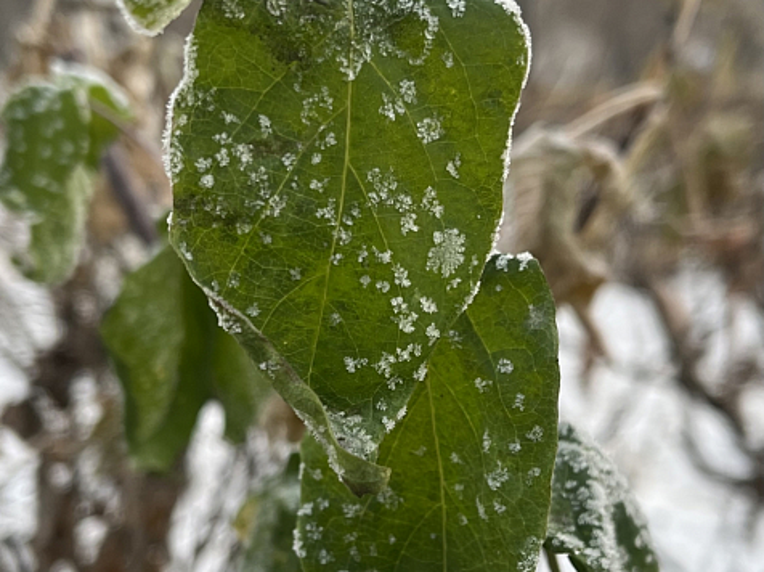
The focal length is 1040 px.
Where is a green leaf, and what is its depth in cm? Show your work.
Pixel: (175, 362)
Opposite edges: (150, 261), (185, 445)
Apparent span = √((185 - 150)² + (445 - 261)²) = 187 px
Actual span ≈ 3.5 cm
Distance from the camera = focal length · actual span / apparent span = 1040 · 3.5 / 187 = 19.5 cm
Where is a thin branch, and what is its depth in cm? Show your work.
Pixel: (617, 106)
Opposite edges: (565, 130), (662, 85)
Apparent span = √((662 - 565)² + (130 - 85)²) = 107 px
Actual span ≈ 2.6 cm
Distance from the camera = focal length · actual span / apparent span = 1040 · 2.6 / 107 = 25.3 cm
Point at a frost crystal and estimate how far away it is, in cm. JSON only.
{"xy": [447, 251], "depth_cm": 12.3}
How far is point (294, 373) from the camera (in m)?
0.120
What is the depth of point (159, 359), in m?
0.191
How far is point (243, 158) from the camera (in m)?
0.122
